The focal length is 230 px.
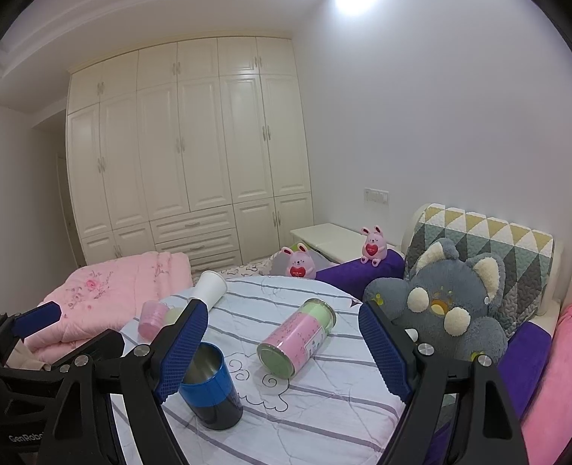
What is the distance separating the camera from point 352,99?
1387 millimetres

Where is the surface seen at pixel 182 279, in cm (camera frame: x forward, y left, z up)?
(120.4, 58.5, -26.3)

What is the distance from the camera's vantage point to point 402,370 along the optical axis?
65mm

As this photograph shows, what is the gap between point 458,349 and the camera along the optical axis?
490mm

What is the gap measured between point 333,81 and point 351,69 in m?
0.243

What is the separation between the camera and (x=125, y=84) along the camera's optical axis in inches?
56.13

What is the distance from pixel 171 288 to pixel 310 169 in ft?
5.420

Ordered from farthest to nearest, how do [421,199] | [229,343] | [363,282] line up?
[421,199], [363,282], [229,343]

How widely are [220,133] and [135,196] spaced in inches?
36.78

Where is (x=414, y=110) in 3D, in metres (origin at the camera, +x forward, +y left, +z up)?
(0.960, -0.672, 0.645)

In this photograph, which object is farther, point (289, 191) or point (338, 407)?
point (289, 191)

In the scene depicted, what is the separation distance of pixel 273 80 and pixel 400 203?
5.480ft

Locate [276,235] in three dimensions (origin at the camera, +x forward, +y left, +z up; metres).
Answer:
(2.252, 0.091, -0.031)

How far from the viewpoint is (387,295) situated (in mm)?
778

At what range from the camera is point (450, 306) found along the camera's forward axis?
57.0 centimetres

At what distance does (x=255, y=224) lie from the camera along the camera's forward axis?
216.0 cm

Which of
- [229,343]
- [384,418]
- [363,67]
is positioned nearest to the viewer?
[384,418]

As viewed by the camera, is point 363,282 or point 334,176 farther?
point 334,176

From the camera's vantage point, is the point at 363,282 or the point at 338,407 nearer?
the point at 338,407

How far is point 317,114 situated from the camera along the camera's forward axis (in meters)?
1.845

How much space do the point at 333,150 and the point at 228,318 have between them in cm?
163.9

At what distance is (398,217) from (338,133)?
0.812m

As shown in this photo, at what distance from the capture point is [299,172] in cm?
221.1
